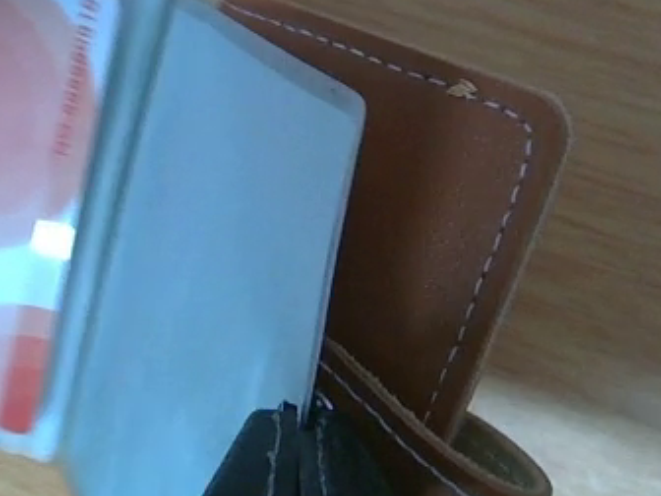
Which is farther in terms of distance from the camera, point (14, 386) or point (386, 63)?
point (14, 386)

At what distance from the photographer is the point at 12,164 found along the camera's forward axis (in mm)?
130

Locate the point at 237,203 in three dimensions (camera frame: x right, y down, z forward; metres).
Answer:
(-0.013, -0.006, 0.108)

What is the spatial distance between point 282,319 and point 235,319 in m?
0.011

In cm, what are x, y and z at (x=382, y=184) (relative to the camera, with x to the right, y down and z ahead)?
(0.7, -0.9, 11.1)

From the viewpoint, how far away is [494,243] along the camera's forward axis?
0.110 metres

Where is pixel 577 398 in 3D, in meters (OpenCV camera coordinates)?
(0.038, 0.023, 0.125)

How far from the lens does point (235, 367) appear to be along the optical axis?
0.106 m

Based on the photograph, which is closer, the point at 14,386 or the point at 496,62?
the point at 496,62

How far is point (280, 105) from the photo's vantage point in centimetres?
10.2

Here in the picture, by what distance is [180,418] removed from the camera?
0.117 metres

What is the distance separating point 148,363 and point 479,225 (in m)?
0.057

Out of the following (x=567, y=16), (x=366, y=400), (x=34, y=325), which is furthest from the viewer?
(x=34, y=325)

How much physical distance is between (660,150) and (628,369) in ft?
0.110

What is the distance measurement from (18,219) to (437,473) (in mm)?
86

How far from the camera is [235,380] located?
0.348ft

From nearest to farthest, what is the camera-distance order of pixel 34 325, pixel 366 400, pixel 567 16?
1. pixel 366 400
2. pixel 567 16
3. pixel 34 325

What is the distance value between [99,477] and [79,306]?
0.031m

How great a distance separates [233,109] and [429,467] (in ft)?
0.181

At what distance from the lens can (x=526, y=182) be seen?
10.9cm

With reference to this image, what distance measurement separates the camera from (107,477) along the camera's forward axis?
13.7cm

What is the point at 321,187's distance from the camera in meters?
0.095
